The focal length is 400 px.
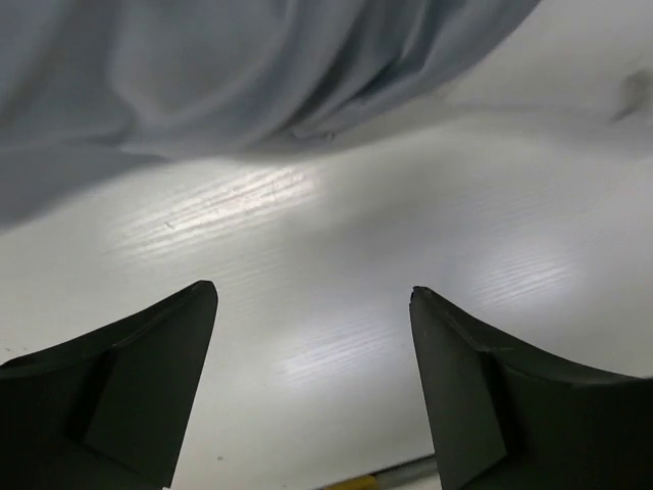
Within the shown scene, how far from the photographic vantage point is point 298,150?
0.257 metres

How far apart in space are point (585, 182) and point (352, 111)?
0.522 feet

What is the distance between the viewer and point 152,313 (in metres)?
0.107

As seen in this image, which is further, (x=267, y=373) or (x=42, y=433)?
(x=267, y=373)

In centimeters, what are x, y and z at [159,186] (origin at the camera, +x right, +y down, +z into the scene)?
(-11.0, -4.1, 26.1)

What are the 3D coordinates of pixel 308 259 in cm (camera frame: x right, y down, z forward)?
(-1.2, 0.8, 26.7)

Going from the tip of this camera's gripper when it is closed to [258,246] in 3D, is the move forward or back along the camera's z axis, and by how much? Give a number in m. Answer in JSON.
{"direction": "forward", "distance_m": 0.117}

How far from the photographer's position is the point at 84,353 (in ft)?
0.261

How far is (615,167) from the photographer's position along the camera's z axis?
25.6cm

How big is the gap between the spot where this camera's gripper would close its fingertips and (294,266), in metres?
0.119

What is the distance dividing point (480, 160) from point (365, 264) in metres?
0.101

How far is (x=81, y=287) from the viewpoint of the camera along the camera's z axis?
27.0 centimetres

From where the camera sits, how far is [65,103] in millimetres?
248

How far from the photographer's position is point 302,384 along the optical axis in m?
0.278

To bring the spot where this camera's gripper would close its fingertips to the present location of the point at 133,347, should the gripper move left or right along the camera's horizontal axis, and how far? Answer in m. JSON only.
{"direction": "left", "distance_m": 0.037}

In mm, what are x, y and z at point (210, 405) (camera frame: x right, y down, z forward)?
(-82, 112, 281)

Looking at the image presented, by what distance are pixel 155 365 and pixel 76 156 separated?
8.64 inches

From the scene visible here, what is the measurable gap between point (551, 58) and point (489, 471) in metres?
0.260

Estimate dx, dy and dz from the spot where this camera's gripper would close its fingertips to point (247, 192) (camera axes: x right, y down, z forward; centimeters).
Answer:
(-4.6, -5.3, 11.2)

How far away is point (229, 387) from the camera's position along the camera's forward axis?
27.9 centimetres

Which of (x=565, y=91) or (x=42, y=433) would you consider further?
(x=565, y=91)

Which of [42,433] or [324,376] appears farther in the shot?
[324,376]

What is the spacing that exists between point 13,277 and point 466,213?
31.0 centimetres

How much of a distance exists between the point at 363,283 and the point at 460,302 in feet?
0.221

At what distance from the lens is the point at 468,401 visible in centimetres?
8.8
